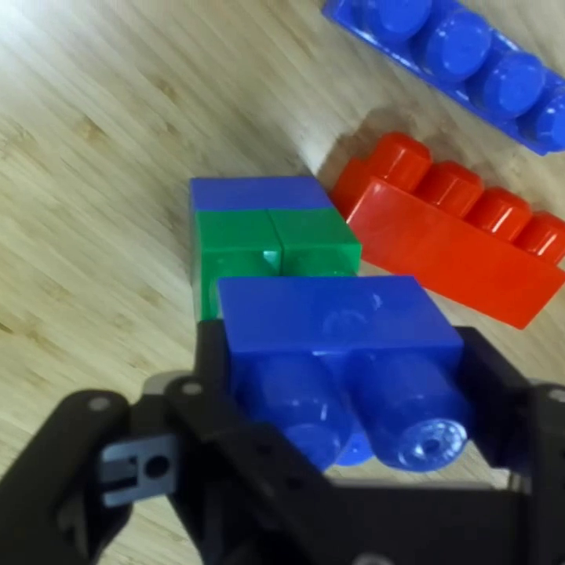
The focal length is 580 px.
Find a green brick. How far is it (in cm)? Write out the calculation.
Location: (320, 242)
Edges: (281, 242), (359, 242)
Size in pixels = 359 - 281 = 78 px
True size ~ 2.9 cm
Distance = focal length * true size / size in pixels = 580 * 2.9 / 78 = 21.6 cm
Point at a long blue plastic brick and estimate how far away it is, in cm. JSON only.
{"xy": [428, 34], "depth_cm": 23.0}
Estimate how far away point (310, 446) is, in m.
0.138
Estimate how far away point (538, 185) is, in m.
0.307
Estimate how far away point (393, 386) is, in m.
0.143
